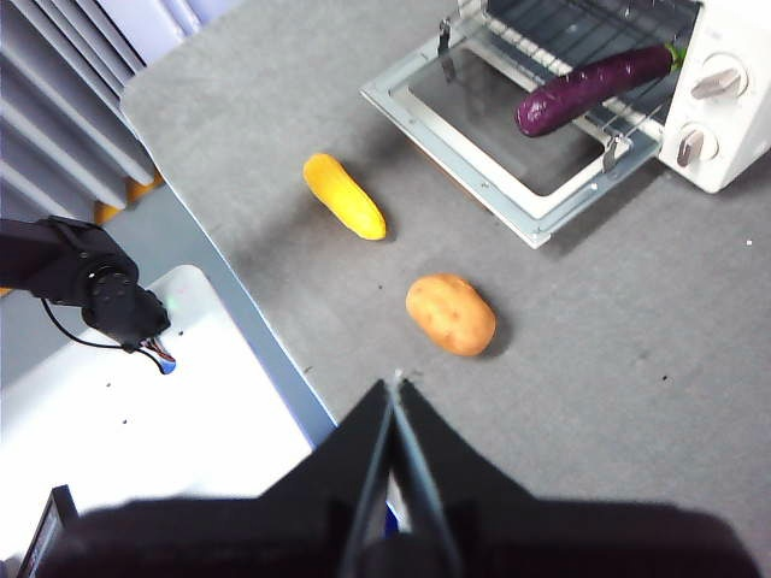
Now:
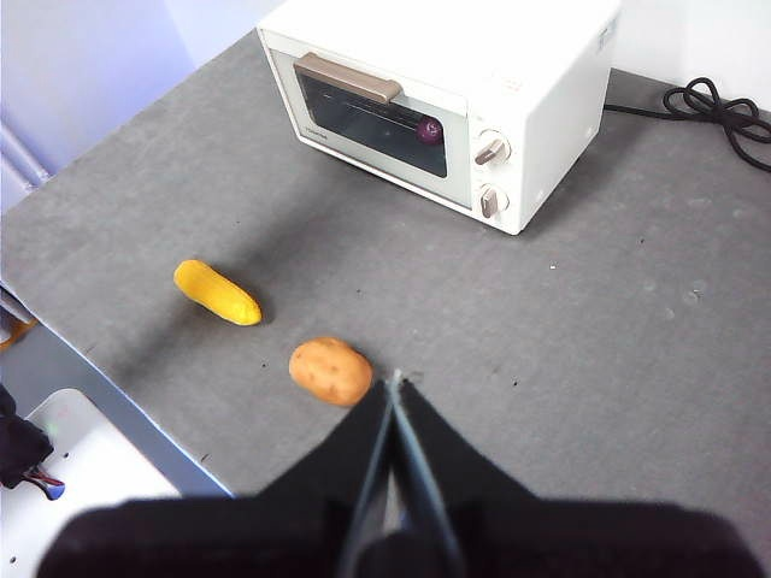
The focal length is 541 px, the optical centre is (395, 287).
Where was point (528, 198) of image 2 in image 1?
[745, 151]
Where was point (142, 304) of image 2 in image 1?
[269, 192]
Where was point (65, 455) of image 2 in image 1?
[180, 333]
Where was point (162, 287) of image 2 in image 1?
[290, 177]
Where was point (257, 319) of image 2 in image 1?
[380, 235]
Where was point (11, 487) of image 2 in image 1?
[129, 352]
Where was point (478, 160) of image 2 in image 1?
[695, 92]
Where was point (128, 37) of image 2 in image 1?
out of view
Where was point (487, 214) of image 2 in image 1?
[682, 162]
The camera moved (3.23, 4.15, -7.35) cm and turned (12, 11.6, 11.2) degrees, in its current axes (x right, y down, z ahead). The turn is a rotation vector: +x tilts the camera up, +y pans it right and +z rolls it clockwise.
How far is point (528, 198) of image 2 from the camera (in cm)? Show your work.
Match in image 1: (745, 151)
Lens distortion: small
Without the rotation = (745, 151) rotated by (-12, -11.6, -11.2) degrees = (579, 227)
Parallax in x = 579 - 528 = 51 px
Pixels from centre = 579 - 395 = 184 px
Depth = (focal length × move right - pixels from centre × move ahead) / parallax = (541 × 3.23 - 184 × (-7.35)) / 51 = (1747.43 - (-1352.4)) / 51 = 3099.83 / 51 = 60.8 cm
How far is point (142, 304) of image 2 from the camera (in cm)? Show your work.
Match in image 1: (269, 192)
Lens distortion: small
Without the rotation = (269, 192) rotated by (-12, -11.6, -11.2) degrees = (142, 342)
Parallax in y = 342 - 304 = 38 px
Pixels from centre = 342 - 287 = 55 px
Depth = (focal length × move down - pixels from centre × move ahead) / parallax = (541 × 4.15 - 55 × (-7.35)) / 38 = (2245.15 - (-404.25)) / 38 = 2649.4 / 38 = 69.7 cm
